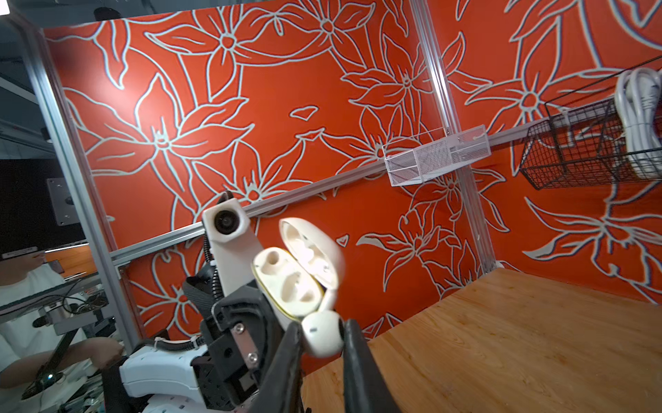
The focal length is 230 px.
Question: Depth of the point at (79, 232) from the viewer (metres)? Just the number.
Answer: 0.612

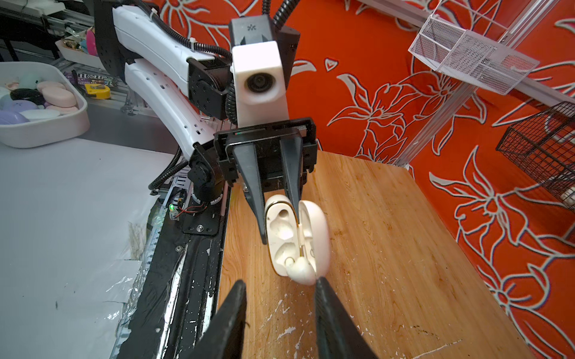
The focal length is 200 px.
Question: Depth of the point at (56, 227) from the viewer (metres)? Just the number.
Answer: 0.347

